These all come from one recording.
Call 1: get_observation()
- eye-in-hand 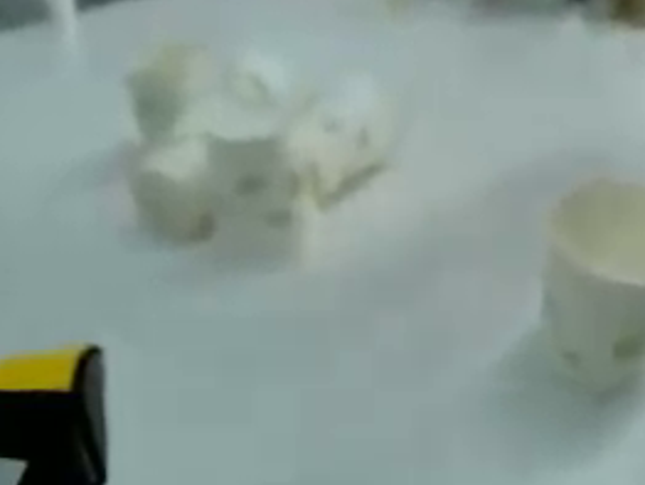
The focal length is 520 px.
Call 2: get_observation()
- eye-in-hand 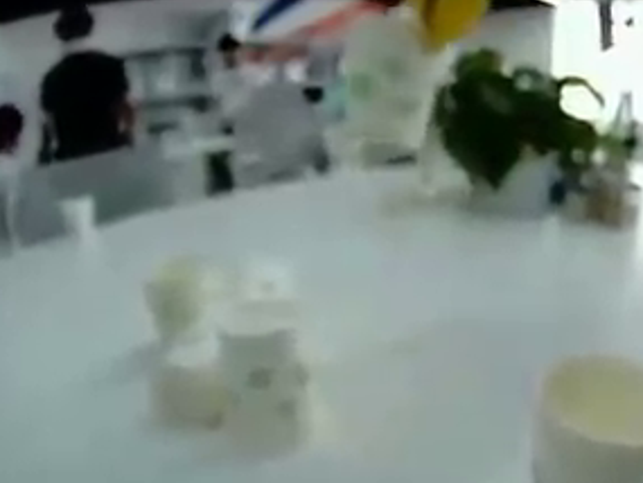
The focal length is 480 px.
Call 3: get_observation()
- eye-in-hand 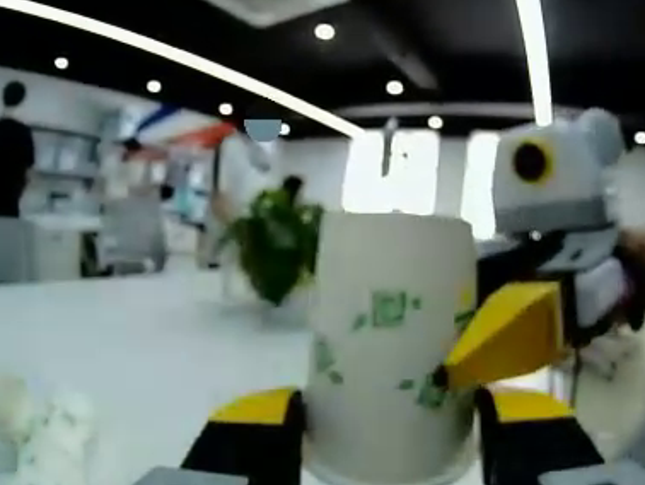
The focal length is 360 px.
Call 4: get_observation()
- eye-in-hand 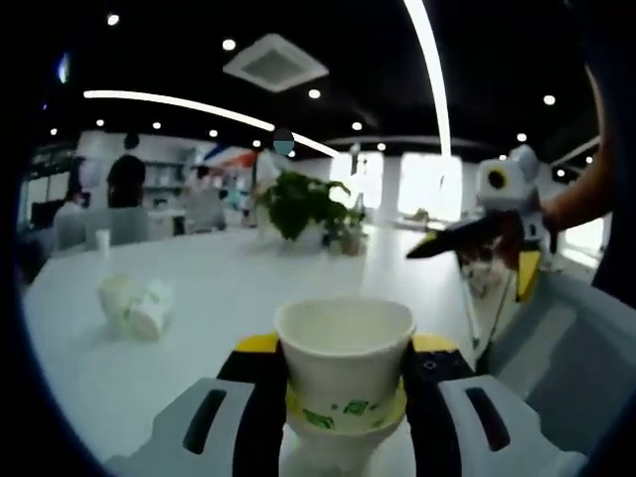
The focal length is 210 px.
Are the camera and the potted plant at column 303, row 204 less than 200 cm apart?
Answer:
Yes.
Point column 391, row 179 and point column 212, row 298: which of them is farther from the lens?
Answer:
point column 391, row 179
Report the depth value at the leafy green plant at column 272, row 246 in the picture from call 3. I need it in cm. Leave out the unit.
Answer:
73.9
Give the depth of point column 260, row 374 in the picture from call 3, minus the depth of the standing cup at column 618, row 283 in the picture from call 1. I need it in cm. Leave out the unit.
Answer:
38.6
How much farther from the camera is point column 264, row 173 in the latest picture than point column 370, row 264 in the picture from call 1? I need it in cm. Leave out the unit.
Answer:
112.5
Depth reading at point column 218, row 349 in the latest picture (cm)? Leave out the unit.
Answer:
22.1
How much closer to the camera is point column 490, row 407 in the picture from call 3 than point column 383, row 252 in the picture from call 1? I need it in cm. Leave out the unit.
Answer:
23.4
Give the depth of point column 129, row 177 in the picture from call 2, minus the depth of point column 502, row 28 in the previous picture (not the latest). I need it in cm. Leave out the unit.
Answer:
-121.2
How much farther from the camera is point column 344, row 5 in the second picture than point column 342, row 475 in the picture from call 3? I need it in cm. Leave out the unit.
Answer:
566.0
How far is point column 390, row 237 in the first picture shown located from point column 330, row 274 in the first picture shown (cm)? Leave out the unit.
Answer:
5.0
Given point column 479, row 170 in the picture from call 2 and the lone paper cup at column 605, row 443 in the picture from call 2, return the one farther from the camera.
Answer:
point column 479, row 170 in the picture from call 2
